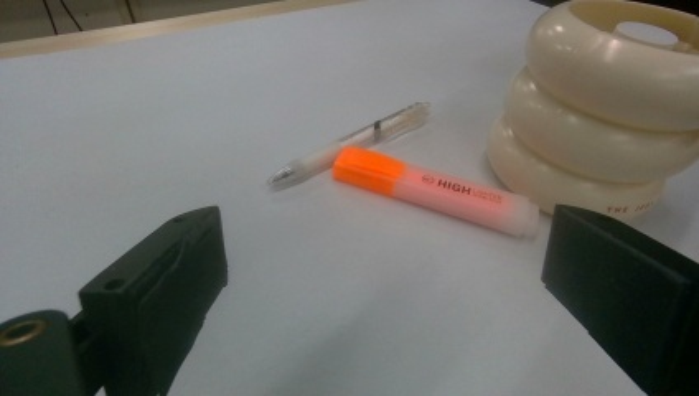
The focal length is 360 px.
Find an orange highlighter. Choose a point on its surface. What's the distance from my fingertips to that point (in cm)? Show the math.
Where the fingertips would meet: pixel (380, 222), depth ≈ 11.4 cm
Orange highlighter: pixel (498, 210), depth ≈ 19.8 cm
Forward = object depth − fingertip depth = 19.8 − 11.4 = 8.4 cm
Right of the fingertips ≈ 7.3 cm
Down from the fingertips ≈ -0.1 cm
Distance = √(forward² + right² + down²) = √(8.4² + 7.3² + (-0.1)²) = 11.1 cm
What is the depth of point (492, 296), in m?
0.18
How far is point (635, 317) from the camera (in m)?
0.06
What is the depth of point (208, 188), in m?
0.21
